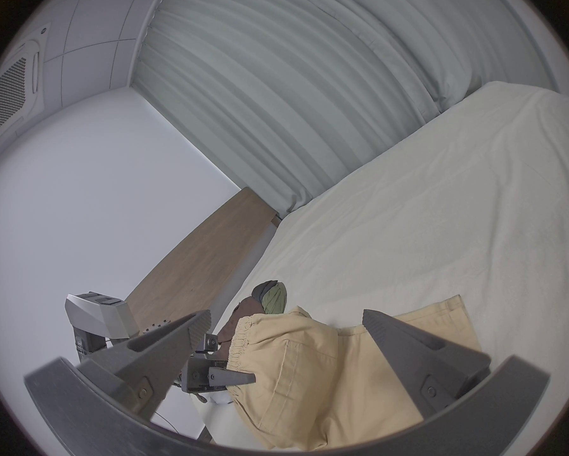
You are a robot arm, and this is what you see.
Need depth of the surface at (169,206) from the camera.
1.047 meters

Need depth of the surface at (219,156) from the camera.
1.354 meters

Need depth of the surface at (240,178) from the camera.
1.426 meters

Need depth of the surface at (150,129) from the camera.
1.144 meters

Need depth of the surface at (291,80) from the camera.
0.837 meters

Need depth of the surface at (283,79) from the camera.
0.844 meters

